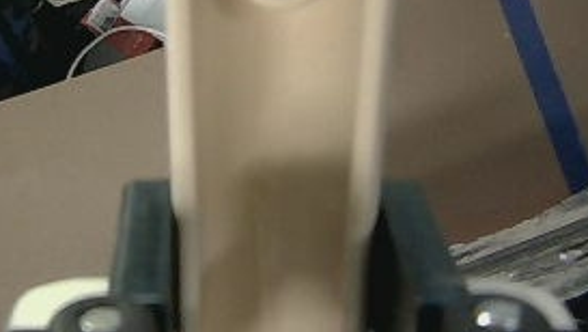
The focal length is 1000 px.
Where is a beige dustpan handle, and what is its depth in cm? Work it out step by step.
Pixel: (274, 72)
Endpoints: (170, 34), (385, 50)
Size in the image = sqrt((385 - 170)**2 + (50 - 34)**2) = 216 px
Physical size ~ 3.0 cm
Depth = focal length * physical size / size in the image = 1000 * 3.0 / 216 = 13.9 cm
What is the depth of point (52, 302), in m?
0.120
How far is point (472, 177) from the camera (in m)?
0.350
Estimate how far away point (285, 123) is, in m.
0.147
